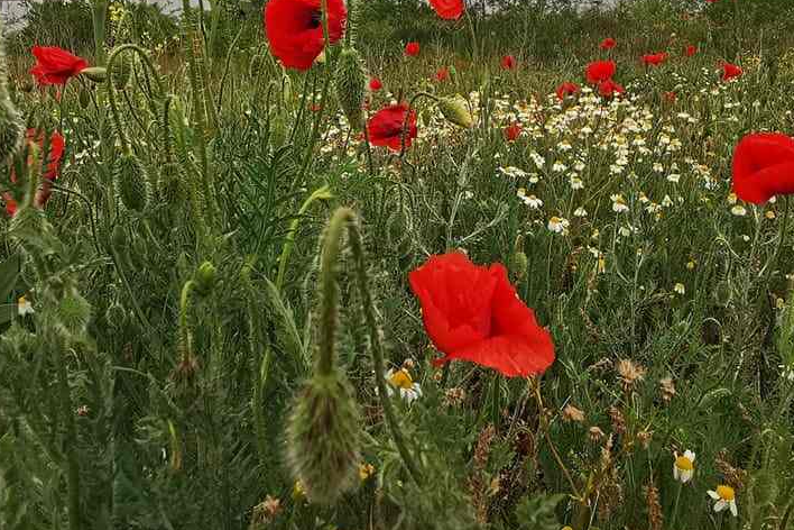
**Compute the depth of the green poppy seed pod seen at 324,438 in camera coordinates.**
20.3 centimetres or so.

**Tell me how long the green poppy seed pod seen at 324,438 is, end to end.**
Roughly 2.6 centimetres at its longest.

